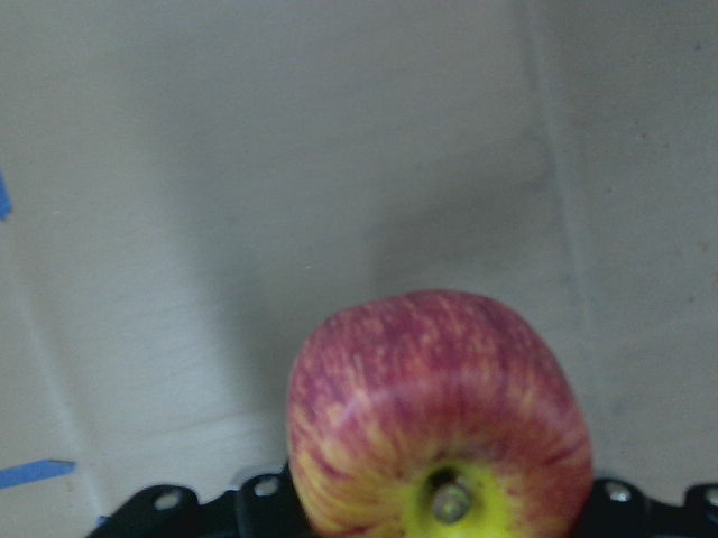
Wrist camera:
closest to cam between pixel (459, 455) and pixel (112, 434)?
Pixel (459, 455)
closest to cam between pixel (300, 439) and pixel (655, 488)?
Pixel (300, 439)
Range to pixel (588, 299)? (in mm)
226 millimeters
Has pixel (53, 54) got more than 400 millimeters of space between it and the camera?
Nope
Tell me the distance between the camera and pixel (266, 43). (in mm)
215 millimeters
If you stretched a string from pixel (655, 488) straight to pixel (53, 54), how long would it be? (in mm)
328 millimeters
